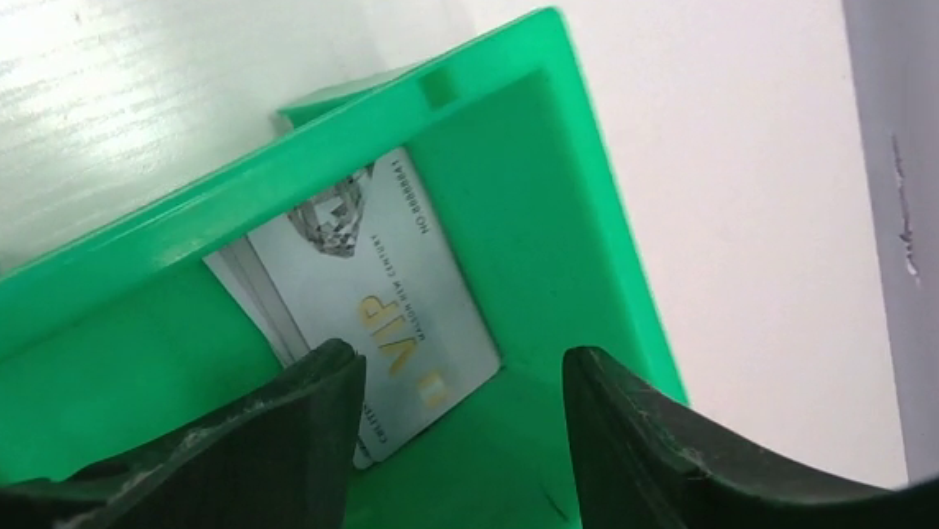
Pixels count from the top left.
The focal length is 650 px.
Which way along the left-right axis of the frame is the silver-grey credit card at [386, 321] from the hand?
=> left
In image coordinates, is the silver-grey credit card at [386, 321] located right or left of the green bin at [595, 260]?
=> left
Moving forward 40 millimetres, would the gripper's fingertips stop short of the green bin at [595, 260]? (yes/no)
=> no
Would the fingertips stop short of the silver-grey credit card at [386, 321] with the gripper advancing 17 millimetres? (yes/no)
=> yes
